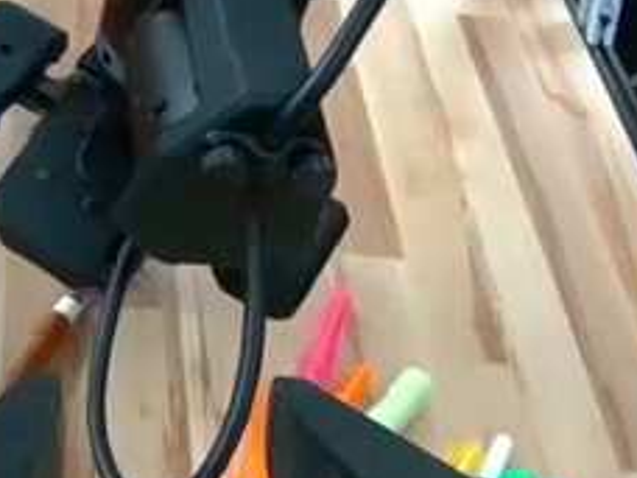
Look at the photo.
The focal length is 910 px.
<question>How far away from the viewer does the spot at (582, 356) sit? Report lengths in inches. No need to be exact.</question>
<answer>Approximately 21 inches.</answer>
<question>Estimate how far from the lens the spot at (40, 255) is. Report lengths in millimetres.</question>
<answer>That's 330 millimetres.</answer>
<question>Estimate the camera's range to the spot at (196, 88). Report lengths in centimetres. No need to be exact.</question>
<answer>It's roughly 26 centimetres from the lens.</answer>
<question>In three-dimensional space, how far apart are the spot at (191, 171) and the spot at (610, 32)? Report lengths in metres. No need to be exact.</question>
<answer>About 0.54 metres, straight-line.</answer>
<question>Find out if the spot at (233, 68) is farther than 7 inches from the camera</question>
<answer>Yes</answer>
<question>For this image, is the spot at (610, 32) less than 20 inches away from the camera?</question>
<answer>No</answer>
